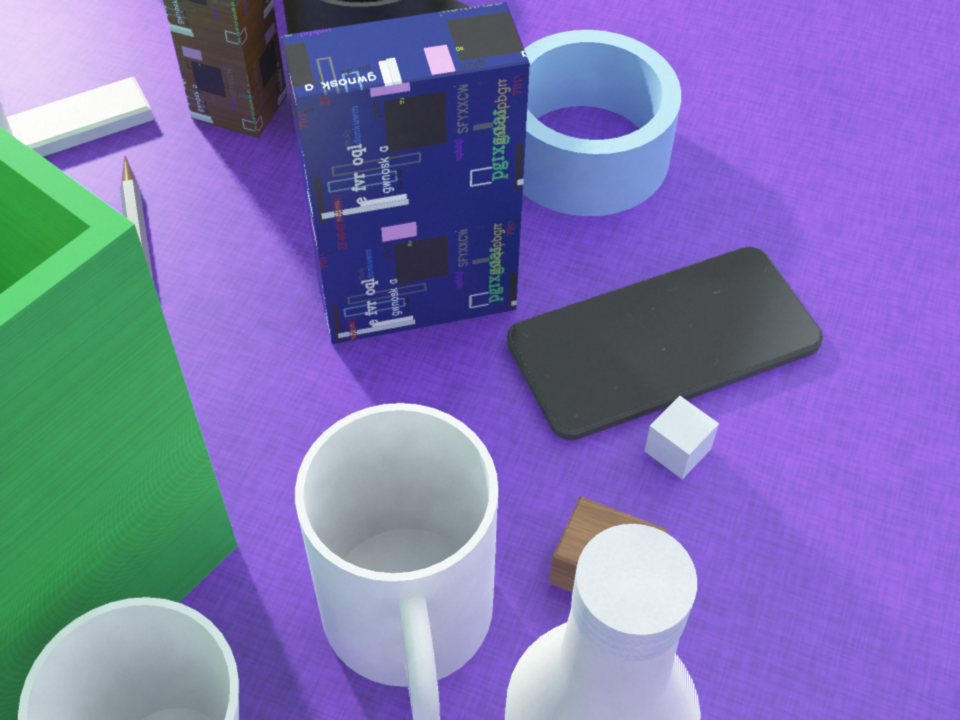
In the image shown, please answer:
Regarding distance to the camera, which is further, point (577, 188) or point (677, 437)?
point (577, 188)

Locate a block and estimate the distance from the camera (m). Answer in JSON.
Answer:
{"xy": [681, 437], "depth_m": 0.583}

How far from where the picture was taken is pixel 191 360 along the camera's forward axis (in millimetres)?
632

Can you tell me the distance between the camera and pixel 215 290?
0.658 m

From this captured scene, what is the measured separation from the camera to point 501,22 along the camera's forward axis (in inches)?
20.84

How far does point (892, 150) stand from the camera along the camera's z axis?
2.368ft

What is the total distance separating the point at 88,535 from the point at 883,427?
37.2 cm

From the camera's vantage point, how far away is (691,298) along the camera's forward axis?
64.8 cm

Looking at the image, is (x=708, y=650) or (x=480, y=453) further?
(x=708, y=650)

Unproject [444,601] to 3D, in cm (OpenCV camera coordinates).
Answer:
(-1.3, 9.1, 47.7)

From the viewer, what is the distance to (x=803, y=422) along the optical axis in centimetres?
61.5

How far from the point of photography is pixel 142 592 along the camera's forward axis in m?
0.526

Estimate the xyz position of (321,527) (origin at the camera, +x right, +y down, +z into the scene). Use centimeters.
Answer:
(-6.5, 6.9, 52.0)

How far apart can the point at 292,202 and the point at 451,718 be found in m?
0.303

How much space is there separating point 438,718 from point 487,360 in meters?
0.210

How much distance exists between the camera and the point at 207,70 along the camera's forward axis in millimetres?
691

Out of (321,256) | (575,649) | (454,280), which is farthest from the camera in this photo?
(454,280)

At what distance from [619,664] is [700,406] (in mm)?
310
